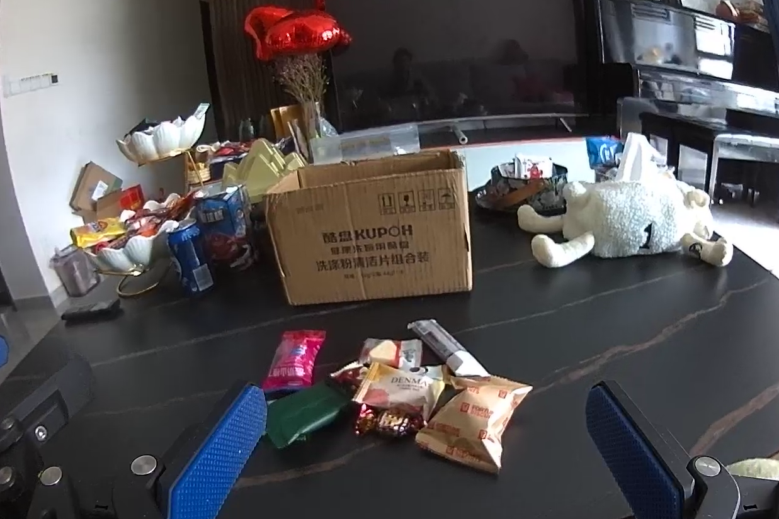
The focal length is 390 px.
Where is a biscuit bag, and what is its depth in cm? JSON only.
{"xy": [464, 431], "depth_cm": 25.9}
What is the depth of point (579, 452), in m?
0.253
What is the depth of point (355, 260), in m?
0.444
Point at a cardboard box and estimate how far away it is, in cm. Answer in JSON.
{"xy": [366, 229], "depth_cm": 42.7}
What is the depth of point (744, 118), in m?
1.364
